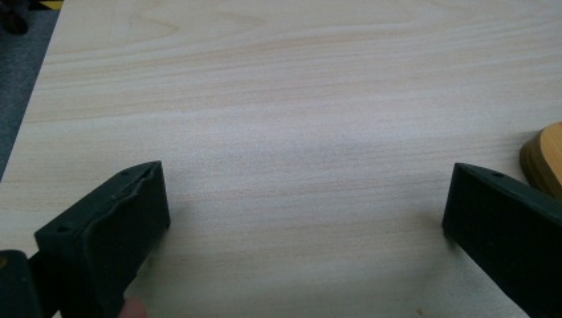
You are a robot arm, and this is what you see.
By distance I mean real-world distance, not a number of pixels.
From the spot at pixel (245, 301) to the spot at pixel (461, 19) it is 16.1cm.
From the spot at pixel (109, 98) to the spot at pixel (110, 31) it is 4.2cm.
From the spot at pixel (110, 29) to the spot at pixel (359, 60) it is 11.9cm.
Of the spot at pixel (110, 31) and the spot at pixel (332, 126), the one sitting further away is the spot at pixel (110, 31).
